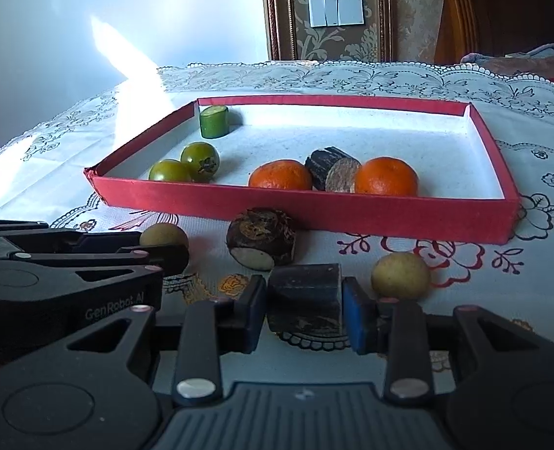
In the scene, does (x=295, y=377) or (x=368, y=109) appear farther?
(x=368, y=109)

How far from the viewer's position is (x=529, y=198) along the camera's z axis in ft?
0.761

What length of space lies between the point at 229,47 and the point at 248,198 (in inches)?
32.46

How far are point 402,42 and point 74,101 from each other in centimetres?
104.8

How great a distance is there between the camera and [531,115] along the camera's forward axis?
1.230ft

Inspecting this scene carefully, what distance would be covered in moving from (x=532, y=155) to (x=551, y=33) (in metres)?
1.516

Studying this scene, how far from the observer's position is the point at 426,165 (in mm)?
286

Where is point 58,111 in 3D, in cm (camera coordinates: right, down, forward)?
(-63.3, -30.7, 87.1)

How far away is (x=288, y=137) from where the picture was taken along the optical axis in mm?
362

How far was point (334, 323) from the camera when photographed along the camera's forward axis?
139 millimetres

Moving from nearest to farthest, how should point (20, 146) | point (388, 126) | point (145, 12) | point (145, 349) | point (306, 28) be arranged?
point (145, 349), point (388, 126), point (20, 146), point (145, 12), point (306, 28)

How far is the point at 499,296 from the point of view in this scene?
0.168 m

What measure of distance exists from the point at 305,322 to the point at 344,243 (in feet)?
0.303

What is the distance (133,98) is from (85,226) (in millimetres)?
418

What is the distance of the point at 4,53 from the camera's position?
2.376 feet

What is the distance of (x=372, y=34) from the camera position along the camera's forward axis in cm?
96.9

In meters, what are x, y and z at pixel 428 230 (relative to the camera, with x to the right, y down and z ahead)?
(0.092, 0.005, 0.210)

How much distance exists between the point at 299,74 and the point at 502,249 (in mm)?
504

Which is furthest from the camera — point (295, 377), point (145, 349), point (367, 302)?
point (295, 377)

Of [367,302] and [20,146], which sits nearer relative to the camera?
[367,302]

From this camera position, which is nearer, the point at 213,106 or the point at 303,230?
the point at 303,230

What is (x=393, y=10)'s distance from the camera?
96.2cm

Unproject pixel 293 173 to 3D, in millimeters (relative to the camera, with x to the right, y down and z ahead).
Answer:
(11, -34, 239)
